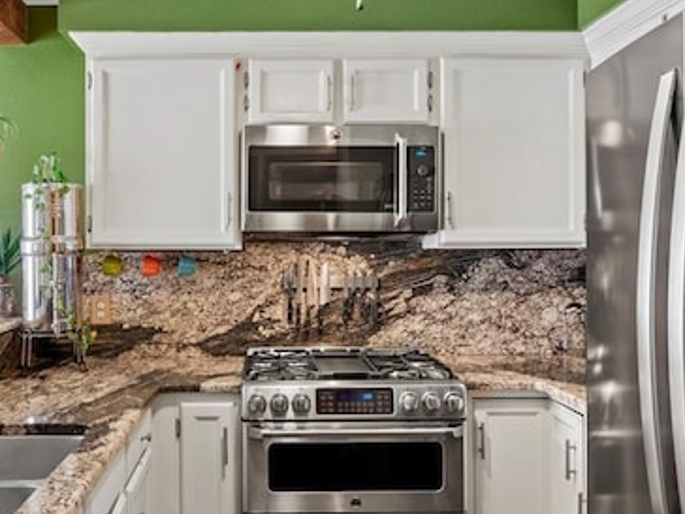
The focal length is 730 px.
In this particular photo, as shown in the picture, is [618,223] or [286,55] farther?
[286,55]

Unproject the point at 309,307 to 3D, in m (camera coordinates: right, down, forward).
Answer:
(-0.15, 0.23, 3.31)

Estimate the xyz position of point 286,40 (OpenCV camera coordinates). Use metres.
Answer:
(-0.23, -0.87, 2.92)

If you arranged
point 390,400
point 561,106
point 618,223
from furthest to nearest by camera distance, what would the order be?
point 561,106
point 390,400
point 618,223

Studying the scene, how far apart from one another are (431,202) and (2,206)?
1.94m

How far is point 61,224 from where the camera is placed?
2.85 metres

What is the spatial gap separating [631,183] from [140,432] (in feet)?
5.45

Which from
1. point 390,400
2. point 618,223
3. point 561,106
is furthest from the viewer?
point 561,106

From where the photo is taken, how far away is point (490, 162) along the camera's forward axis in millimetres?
3058

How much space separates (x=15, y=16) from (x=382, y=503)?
8.31ft

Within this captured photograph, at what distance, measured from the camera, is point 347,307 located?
3329mm

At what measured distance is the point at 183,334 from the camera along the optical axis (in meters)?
3.23

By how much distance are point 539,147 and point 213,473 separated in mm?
1822

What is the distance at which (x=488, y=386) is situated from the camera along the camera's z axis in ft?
9.10

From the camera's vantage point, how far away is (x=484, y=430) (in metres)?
2.78

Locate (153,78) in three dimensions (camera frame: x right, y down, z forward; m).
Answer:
(-0.77, -0.73, 2.89)

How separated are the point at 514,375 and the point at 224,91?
1601 mm

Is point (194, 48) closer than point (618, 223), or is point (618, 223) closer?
point (618, 223)

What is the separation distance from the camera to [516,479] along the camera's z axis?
280 centimetres

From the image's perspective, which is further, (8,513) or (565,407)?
(565,407)

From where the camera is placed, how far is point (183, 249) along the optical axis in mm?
2961

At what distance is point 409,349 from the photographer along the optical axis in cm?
332

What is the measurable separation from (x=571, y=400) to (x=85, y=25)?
2.37 meters
